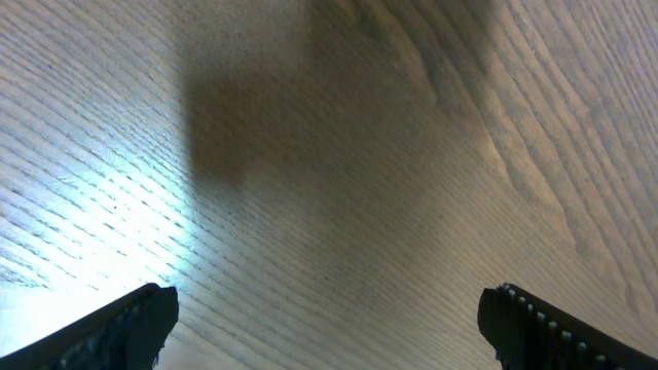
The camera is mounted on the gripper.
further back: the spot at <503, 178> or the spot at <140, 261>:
the spot at <503, 178>
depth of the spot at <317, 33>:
15.5 centimetres
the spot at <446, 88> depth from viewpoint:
18.0 centimetres
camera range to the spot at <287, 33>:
15.1 centimetres
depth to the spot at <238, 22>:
14.5 centimetres
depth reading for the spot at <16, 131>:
13.3 centimetres
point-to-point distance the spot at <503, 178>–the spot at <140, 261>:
20.7 centimetres
